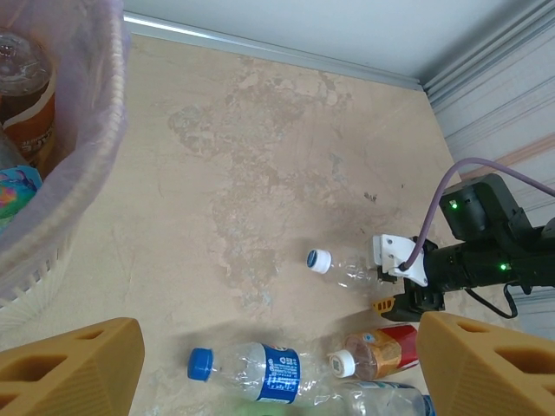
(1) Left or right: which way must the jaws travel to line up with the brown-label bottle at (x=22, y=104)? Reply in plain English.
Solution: Going by the photo, left.
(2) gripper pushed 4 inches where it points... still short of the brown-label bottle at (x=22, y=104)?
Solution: yes
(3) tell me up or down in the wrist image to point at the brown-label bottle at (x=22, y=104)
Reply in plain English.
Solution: It's up.
